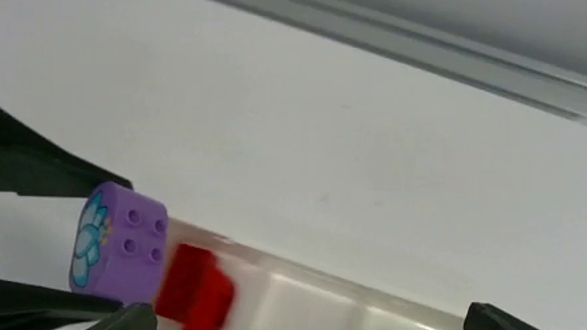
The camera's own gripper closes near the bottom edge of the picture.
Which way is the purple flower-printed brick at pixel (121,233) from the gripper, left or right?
left
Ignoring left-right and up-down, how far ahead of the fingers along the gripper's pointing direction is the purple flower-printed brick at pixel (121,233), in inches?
approx. 3.6 in
